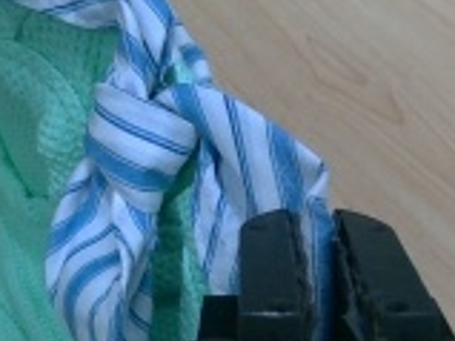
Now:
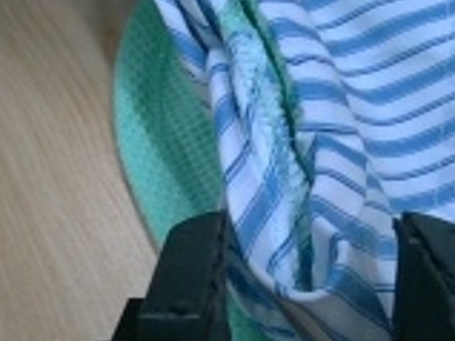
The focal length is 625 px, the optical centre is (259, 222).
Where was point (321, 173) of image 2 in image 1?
moved
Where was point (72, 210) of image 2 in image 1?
out of view
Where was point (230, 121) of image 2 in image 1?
moved
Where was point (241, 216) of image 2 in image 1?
moved
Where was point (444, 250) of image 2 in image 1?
on the gripper
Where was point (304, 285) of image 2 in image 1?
out of view
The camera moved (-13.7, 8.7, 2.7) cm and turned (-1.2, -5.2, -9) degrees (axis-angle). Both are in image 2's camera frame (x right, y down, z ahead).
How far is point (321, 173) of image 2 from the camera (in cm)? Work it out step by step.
Same point in image 1: it moved, so can't triangulate
Depth ≈ 10.7 cm
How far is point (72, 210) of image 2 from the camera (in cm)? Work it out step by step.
Same point in image 1: out of view, so can't triangulate
Depth ≈ 15.5 cm
